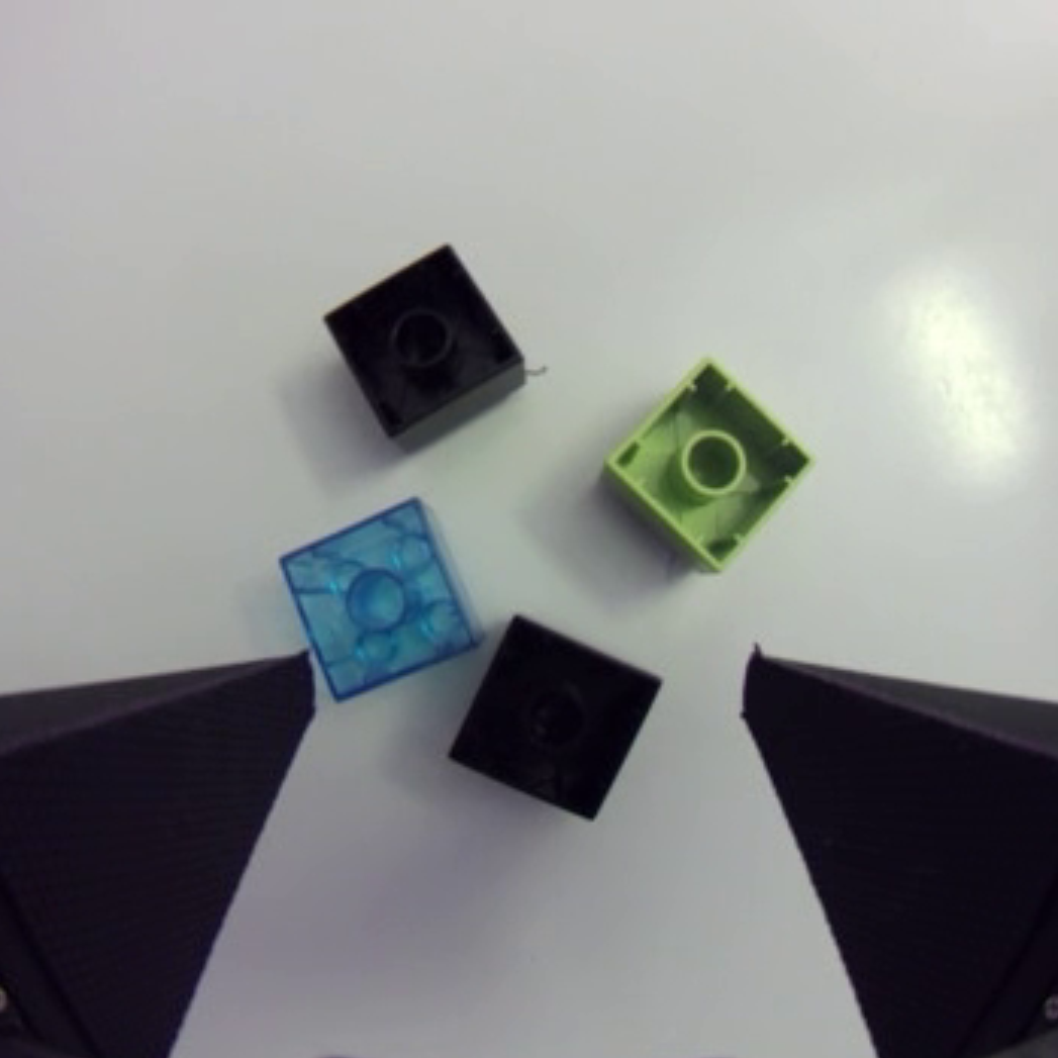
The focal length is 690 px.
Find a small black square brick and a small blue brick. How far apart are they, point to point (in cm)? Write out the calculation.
Small black square brick: pixel (550, 726), depth ≈ 12.9 cm
Small blue brick: pixel (377, 586), depth ≈ 13.2 cm
Difference across the image ≈ 4.3 cm
Depth difference = 13.2 - 12.9 = 0.3 cm
Straight-line distance = sqrt(difference across the image^2 + depth difference^2) = sqrt(4.3^2 + 0.3^2) = 4.3 cm
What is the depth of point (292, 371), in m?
0.160
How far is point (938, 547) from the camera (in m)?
0.149
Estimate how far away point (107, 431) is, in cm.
16.1
